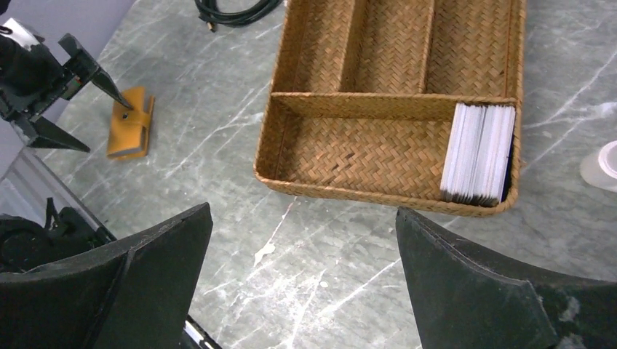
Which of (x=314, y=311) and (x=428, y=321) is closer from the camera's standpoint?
(x=428, y=321)

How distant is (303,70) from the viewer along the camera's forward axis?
1.393ft

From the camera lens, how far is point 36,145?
40.9cm

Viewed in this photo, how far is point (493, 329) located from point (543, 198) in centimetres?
29.4

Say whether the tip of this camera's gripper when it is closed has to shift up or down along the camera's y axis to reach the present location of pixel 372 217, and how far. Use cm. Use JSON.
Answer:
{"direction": "down", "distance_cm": 3.1}

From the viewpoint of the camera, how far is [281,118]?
0.39 meters

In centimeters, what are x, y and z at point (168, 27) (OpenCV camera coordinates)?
(-25.3, -25.2, 54.4)

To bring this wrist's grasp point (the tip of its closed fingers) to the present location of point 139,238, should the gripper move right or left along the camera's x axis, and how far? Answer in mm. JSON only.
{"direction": "left", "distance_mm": 50}

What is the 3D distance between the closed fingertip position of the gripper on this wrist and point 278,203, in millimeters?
247

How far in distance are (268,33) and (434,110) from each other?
10.96 inches

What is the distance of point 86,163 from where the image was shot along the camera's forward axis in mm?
530

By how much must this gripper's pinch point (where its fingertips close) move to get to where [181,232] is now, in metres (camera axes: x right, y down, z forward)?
(-0.044, 0.003, -0.032)

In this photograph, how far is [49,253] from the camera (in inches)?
15.28

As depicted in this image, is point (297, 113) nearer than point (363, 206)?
No

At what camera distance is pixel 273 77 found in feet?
1.20

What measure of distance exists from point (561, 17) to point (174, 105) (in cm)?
51.4

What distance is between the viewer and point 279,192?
36.7 centimetres

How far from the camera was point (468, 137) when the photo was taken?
0.29m

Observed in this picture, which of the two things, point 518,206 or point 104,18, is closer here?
point 518,206

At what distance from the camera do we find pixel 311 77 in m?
0.42

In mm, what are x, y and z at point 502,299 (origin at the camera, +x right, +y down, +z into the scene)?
(39, 26, 65)

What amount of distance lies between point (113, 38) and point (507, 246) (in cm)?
71.4

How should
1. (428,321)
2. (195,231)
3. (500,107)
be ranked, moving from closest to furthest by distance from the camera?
1. (428,321)
2. (195,231)
3. (500,107)

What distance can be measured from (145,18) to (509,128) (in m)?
0.61

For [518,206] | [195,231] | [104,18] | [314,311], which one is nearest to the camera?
[195,231]

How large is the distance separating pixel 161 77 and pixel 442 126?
1.451 ft

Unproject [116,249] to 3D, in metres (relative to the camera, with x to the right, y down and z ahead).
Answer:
(-0.057, 0.022, 0.090)
